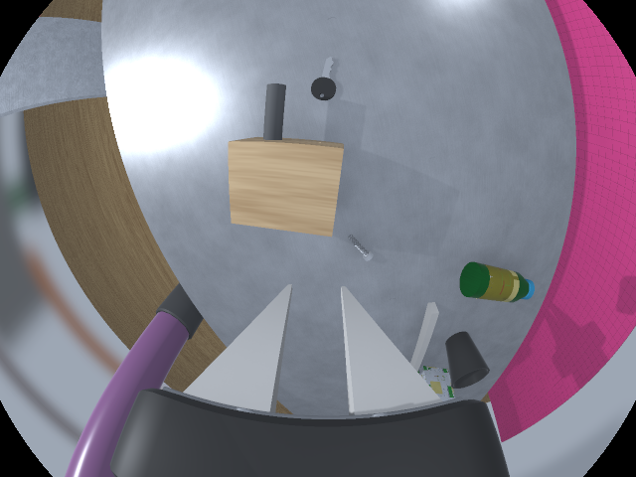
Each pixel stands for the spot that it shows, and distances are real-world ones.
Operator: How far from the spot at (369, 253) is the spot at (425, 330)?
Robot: 16 cm
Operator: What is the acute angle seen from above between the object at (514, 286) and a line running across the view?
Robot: 10°
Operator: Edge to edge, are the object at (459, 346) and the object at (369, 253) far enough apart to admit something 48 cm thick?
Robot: No
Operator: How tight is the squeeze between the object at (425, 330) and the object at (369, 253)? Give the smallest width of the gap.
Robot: 12 cm
